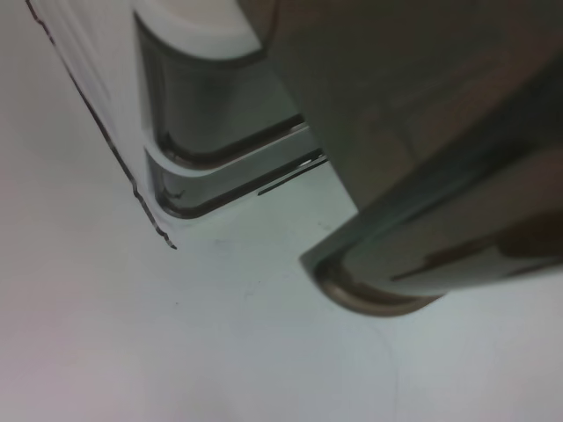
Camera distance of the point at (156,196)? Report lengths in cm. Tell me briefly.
28.2 centimeters, roughly.
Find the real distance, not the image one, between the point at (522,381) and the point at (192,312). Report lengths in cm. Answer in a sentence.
It's about 19.7 centimeters.
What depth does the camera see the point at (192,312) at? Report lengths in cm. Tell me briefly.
Maybe 30.6 centimeters.
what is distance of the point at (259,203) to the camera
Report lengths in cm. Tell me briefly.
Around 31.5 centimeters.
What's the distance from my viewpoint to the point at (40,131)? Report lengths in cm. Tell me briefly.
About 30.6 centimeters.
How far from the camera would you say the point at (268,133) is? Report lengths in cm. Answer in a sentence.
The depth is 21.2 centimeters.
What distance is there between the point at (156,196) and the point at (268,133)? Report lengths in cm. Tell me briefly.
Estimated: 9.5 centimeters.
